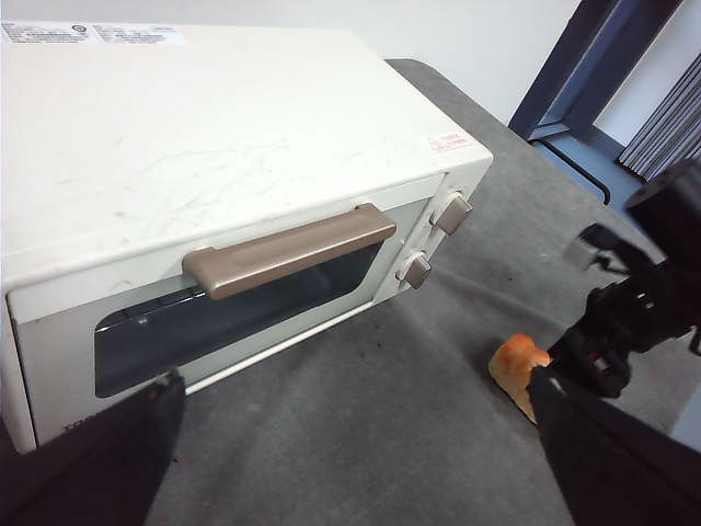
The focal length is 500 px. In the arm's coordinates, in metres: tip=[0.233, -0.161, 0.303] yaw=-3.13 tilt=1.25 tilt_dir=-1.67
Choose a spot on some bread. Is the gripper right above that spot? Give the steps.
Bread: at (517, 374)
Spot straight below the gripper: (299, 514)
Gap right in the picture ~ 0.235 m
Gap up in the picture ~ 0.231 m
Picture right, in the arm's axes = (cos(yaw), sin(yaw)) = (cos(-3.13), sin(-3.13)) = (-1.000, -0.012)
Picture up, in the arm's axes = (-sin(yaw), cos(yaw)) = (0.012, -1.000)
Move = gap right * picture right + gap up * picture up = 0.235 * (-1.000, -0.012) + 0.231 * (0.012, -1.000) = (-0.232, -0.234) m
Target = tip + move = (0.233, -0.161) + (-0.232, -0.234) = (0.001, -0.395) m
Length of the move = sqrt((-0.232)**2 + (-0.234)**2) = 0.330 m
Lined up (within 0.02 m)? 0.330 >= 0.02, so no
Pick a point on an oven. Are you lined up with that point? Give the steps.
Oven: at (220, 144)
Spot straight below the gripper: (299, 514)
Gap right in the picture ~ -0.069 m
Gap up in the picture ~ 0.198 m
Picture right, in the arm's axes = (cos(yaw), sin(yaw)) = (cos(-3.13), sin(-3.13)) = (-1.000, -0.012)
Picture up, in the arm's axes = (-sin(yaw), cos(yaw)) = (0.012, -1.000)
Move = gap right * picture right + gap up * picture up = -0.069 * (-1.000, -0.012) + 0.198 * (0.012, -1.000) = (0.071, -0.197) m
Target = tip + move = (0.233, -0.161) + (0.071, -0.197) = (0.304, -0.358) m
Length of the move = sqrt(0.071**2 + (-0.197)**2) = 0.209 m
Lined up (within 0.02 m)? 0.209 >= 0.02, so no
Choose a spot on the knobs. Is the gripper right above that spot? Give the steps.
Knobs: at (417, 272)
Spot straight below the gripper: (299, 514)
Gap right in the picture ~ 0.113 m
Gap up in the picture ~ 0.280 m
Picture right, in the arm's axes = (cos(yaw), sin(yaw)) = (cos(-3.13), sin(-3.13)) = (-1.000, -0.012)
Picture up, in the arm's axes = (-sin(yaw), cos(yaw)) = (0.012, -1.000)
Move = gap right * picture right + gap up * picture up = 0.113 * (-1.000, -0.012) + 0.280 * (0.012, -1.000) = (-0.110, -0.281) m
Target = tip + move = (0.233, -0.161) + (-0.110, -0.281) = (0.123, -0.442) m
Length of the move = sqrt((-0.110)**2 + (-0.281)**2) = 0.302 m
Lined up (within 0.02 m)? 0.302 >= 0.02, so no
